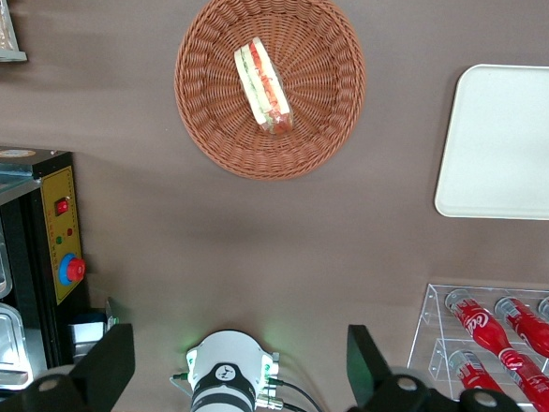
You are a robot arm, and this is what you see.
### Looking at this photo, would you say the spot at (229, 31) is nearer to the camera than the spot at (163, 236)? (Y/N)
Y

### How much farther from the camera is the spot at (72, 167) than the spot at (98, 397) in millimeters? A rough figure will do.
540 millimeters

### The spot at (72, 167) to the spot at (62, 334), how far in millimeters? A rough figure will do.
310 millimeters

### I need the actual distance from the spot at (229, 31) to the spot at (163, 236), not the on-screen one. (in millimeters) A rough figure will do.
387 millimeters

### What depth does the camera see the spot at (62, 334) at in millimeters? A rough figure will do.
659 millimeters

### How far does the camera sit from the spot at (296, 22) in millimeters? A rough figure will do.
569 millimeters

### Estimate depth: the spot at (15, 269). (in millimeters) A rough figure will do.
579 millimeters

